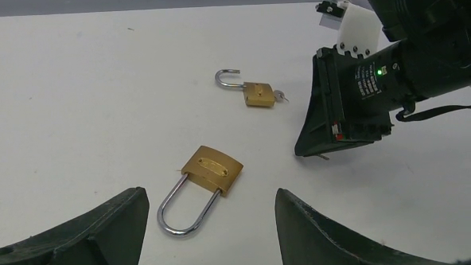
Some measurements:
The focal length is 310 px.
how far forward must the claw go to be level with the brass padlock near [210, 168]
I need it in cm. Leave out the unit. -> 12.8
